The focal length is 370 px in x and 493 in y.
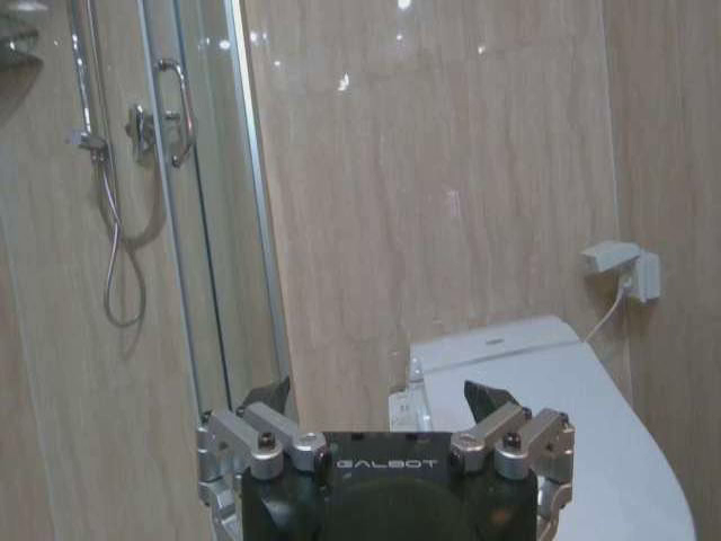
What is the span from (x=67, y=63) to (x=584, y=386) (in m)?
1.691

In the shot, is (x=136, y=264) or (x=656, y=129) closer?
(x=656, y=129)

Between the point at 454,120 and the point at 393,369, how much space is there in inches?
24.52

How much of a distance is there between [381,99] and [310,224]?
0.372 metres

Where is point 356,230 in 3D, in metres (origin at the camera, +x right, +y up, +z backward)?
(-0.014, 0.106, -1.176)

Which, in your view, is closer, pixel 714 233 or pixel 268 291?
pixel 714 233

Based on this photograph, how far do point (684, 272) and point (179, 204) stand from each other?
48.10 inches

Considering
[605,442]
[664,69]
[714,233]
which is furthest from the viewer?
[664,69]

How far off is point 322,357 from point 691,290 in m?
1.013

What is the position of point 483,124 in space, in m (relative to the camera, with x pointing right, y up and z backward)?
(0.385, 0.351, -1.132)

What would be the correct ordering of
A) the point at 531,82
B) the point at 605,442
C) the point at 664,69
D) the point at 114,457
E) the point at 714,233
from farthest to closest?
the point at 114,457 → the point at 531,82 → the point at 664,69 → the point at 714,233 → the point at 605,442

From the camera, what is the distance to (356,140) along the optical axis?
3.795 feet

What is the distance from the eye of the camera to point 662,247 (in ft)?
3.170

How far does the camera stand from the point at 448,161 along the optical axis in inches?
45.11

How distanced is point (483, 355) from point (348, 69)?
0.762 meters

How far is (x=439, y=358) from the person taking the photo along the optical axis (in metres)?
0.925

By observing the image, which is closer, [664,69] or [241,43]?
[664,69]

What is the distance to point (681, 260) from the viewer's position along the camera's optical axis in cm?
90.9

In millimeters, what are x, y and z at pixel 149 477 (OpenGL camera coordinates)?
(-715, -516, -1231)

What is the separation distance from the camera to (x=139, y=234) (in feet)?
4.001

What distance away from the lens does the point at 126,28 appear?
3.951ft

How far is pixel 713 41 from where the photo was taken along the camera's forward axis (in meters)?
0.773

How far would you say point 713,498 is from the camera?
35.02 inches
